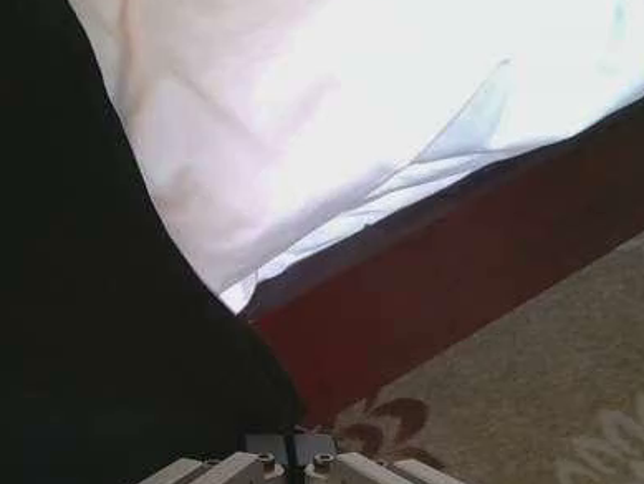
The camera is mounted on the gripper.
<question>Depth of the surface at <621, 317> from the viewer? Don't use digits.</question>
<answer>eight hundred six millimetres</answer>
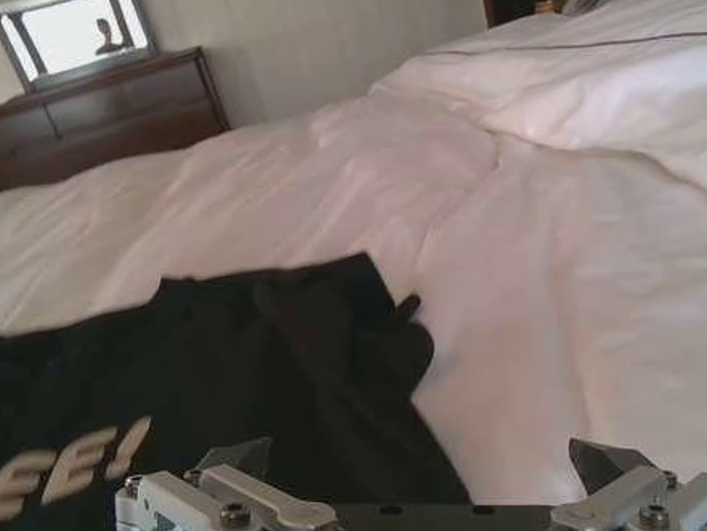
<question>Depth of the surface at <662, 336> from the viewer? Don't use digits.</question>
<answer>three hundred twenty-one millimetres</answer>
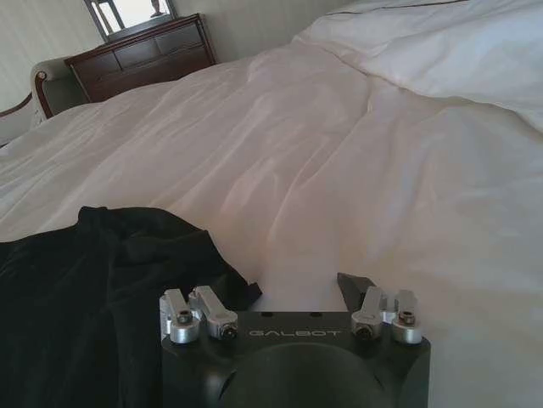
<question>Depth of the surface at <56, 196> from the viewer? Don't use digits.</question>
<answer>four hundred ninety millimetres</answer>
